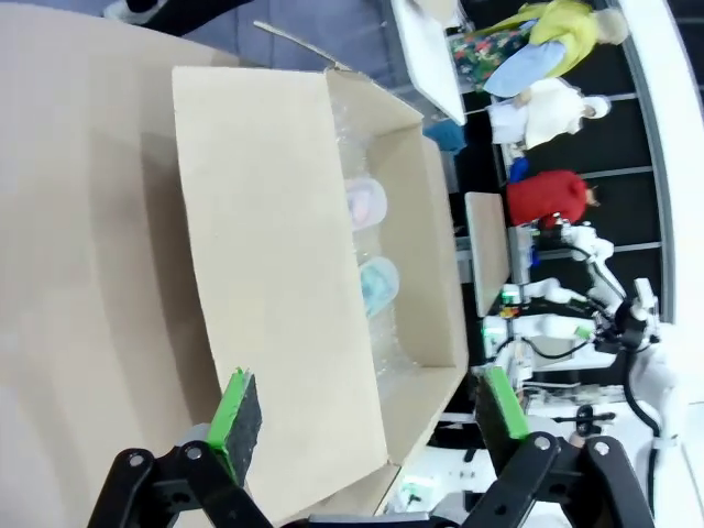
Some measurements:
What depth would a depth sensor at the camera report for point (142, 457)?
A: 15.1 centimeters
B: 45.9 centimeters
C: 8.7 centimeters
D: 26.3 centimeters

C: 8.7 centimeters

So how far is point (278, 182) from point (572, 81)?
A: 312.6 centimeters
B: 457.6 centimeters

B: 457.6 centimeters

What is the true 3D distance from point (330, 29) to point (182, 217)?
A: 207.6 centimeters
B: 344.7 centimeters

A: 207.6 centimeters

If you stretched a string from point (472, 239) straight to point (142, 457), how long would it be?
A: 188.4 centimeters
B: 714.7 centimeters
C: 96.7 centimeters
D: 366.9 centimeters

A: 188.4 centimeters

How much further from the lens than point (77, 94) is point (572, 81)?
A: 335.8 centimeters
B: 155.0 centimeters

A: 335.8 centimeters

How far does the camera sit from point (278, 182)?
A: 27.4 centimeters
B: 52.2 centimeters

A: 27.4 centimeters

